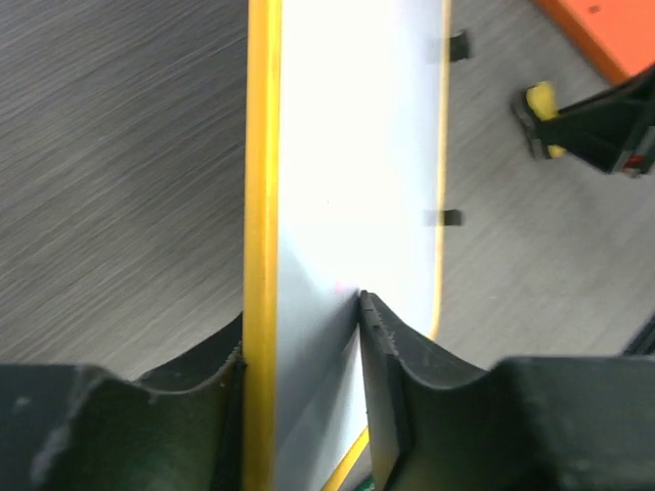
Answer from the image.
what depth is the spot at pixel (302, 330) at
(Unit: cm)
About 10.6 cm.
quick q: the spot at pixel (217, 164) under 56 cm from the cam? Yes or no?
Yes.
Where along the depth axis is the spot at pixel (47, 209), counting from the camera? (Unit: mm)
258 mm from the camera.
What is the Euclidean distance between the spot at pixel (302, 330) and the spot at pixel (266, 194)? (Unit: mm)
Estimated: 38 mm.
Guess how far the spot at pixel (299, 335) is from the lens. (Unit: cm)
10.4 cm, roughly.
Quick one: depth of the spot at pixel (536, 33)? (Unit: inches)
Close to 15.8 in.
